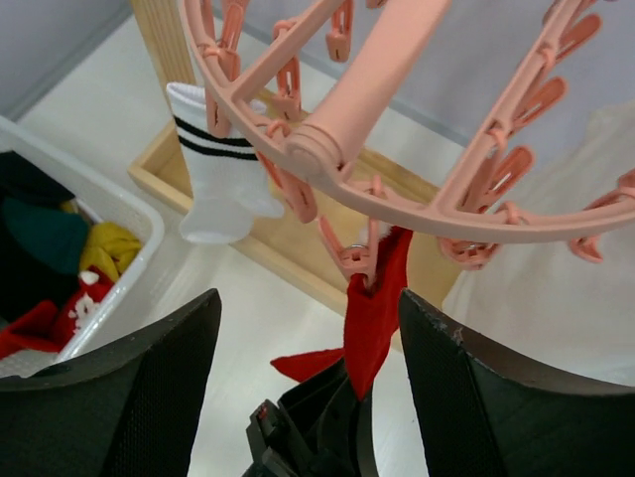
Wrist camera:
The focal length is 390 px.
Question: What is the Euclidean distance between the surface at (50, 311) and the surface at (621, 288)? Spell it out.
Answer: fifty-eight centimetres

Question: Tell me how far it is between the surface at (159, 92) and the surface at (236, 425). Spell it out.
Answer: fifty-four centimetres

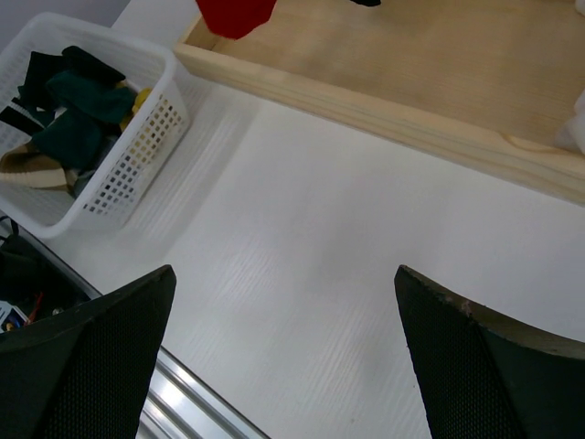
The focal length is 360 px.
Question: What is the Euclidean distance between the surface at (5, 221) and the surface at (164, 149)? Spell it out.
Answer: thirty-one centimetres

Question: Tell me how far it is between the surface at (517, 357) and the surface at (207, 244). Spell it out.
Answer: forty centimetres

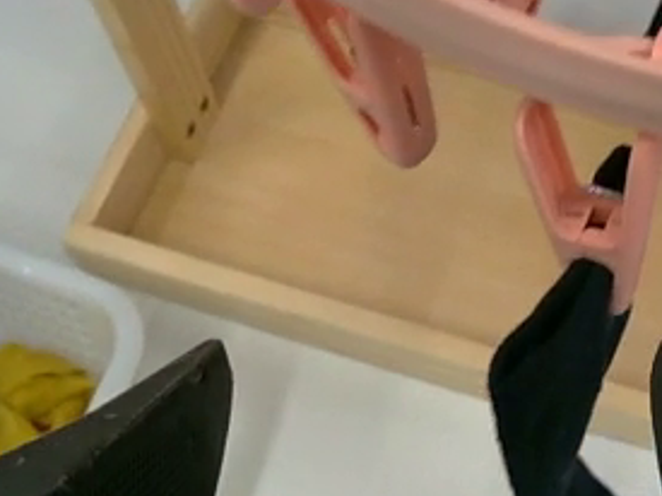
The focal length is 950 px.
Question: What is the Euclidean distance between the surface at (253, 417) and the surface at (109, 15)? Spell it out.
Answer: twenty-four centimetres

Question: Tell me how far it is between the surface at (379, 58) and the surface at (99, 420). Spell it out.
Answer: ten centimetres

